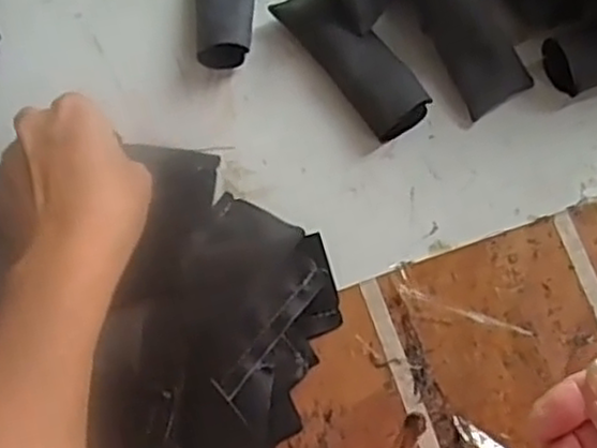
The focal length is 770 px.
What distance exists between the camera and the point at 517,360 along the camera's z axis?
0.385 m

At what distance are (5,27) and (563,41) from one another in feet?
1.071

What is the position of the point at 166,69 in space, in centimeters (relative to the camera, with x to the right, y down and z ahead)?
(-7.8, -9.2, 46.1)

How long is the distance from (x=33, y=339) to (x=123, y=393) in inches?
2.93

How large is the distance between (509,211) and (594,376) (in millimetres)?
171

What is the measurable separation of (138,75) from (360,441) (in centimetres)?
24.4

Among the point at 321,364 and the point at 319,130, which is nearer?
the point at 321,364

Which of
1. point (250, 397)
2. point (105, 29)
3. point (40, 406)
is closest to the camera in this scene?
point (40, 406)

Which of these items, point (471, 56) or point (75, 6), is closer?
point (471, 56)

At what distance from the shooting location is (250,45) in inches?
18.04

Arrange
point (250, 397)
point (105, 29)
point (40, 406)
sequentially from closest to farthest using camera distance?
1. point (40, 406)
2. point (250, 397)
3. point (105, 29)

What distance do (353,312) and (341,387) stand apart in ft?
0.126

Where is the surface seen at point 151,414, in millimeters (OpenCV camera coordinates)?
(-67, 87, 360)

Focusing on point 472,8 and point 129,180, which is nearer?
point 129,180

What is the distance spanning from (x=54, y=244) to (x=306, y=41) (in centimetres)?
19.6

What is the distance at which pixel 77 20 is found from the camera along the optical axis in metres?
0.476

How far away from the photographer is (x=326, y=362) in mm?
392

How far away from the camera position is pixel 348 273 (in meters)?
0.412

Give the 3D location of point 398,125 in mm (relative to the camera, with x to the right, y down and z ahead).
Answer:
(55, -54, 426)

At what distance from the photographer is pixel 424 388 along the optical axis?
0.385 meters

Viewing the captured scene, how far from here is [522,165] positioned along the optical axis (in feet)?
1.422

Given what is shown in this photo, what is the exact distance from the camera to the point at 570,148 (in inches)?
17.06

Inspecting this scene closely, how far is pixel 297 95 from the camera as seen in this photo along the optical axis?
1.479 ft
